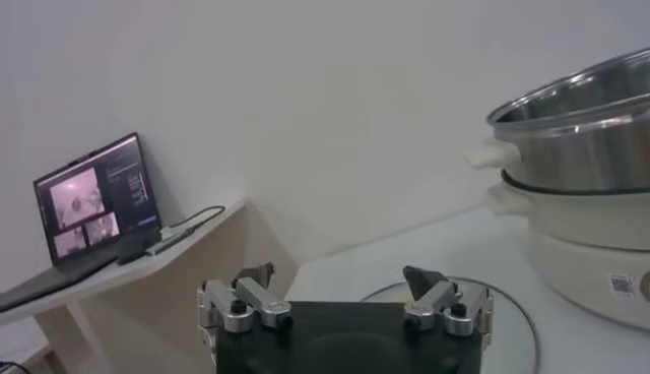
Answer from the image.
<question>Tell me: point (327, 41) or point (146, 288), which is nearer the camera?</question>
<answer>Point (327, 41)</answer>
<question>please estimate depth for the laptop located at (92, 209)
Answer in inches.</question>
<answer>33.2 in</answer>
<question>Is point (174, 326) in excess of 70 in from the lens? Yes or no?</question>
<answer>No</answer>
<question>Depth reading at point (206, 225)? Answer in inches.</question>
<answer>23.9 in</answer>
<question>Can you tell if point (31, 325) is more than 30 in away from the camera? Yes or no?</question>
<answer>Yes</answer>
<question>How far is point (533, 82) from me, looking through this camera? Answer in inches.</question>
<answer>24.6 in</answer>
